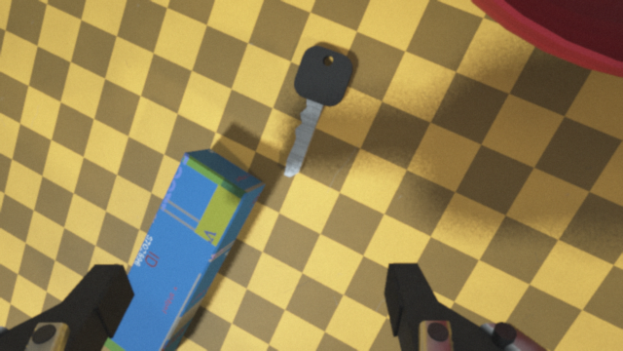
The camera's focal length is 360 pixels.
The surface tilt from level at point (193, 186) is 0°.
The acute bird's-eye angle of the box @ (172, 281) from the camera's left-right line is 60°.
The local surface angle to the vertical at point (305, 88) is 90°.
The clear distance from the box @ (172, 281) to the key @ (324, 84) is 1.0 centimetres.
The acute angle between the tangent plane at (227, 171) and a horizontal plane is 90°.
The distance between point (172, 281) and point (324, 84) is 10.0 centimetres.
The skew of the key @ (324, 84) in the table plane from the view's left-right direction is 69°.
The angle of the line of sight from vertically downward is 16°.
